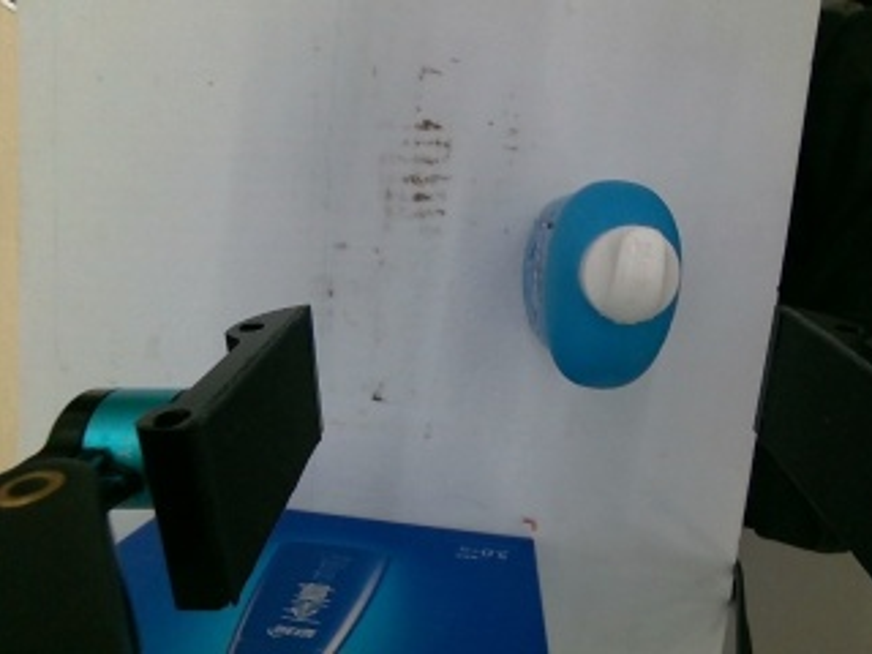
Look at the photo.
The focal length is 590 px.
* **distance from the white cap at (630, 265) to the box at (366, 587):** 9.4 inches
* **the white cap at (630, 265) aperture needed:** 1.2 inches
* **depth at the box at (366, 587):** 12.7 inches
